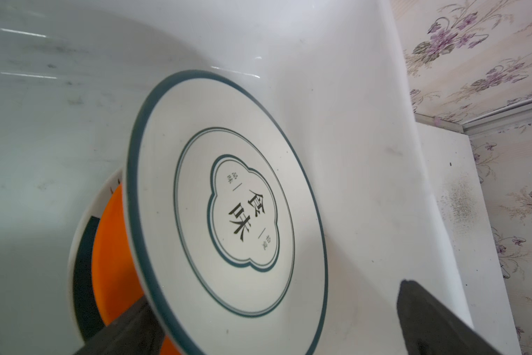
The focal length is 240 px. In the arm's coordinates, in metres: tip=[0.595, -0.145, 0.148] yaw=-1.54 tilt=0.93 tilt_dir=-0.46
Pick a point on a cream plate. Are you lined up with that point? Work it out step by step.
Cream plate: at (224, 222)
Where the gripper would land if lowered vertically: (244, 280)
Gap right in the picture ≈ -0.012 m
Gap up in the picture ≈ 0.028 m
Picture right, in the arm's axes = (cos(yaw), sin(yaw)) = (cos(-1.54), sin(-1.54)) = (0.031, -1.000)
Picture up, in the arm's axes = (-sin(yaw), cos(yaw)) = (1.000, 0.031)
Move = gap right × picture right + gap up × picture up = -0.012 × (0.031, -1.000) + 0.028 × (1.000, 0.031) = (0.028, 0.013) m
Target = tip + move = (0.595, -0.145) + (0.028, 0.013) = (0.623, -0.132) m
Distance to move = √(0.028² + 0.013²) = 0.031 m
Lined up (within 0.02 m)? 0.031 ≥ 0.02, so no
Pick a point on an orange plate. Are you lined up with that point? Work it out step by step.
Orange plate: at (110, 245)
Where the gripper would land if lowered vertically: (244, 280)
Gap right in the picture ≈ -0.068 m
Gap up in the picture ≈ 0.017 m
Picture right, in the arm's axes = (cos(yaw), sin(yaw)) = (cos(-1.54), sin(-1.54)) = (0.031, -1.000)
Picture up, in the arm's axes = (-sin(yaw), cos(yaw)) = (1.000, 0.031)
Move = gap right × picture right + gap up × picture up = -0.068 × (0.031, -1.000) + 0.017 × (1.000, 0.031) = (0.015, 0.069) m
Target = tip + move = (0.595, -0.145) + (0.015, 0.069) = (0.610, -0.076) m
Distance to move = √(0.015² + 0.069²) = 0.071 m
Lined up (within 0.02 m)? 0.071 ≥ 0.02, so no
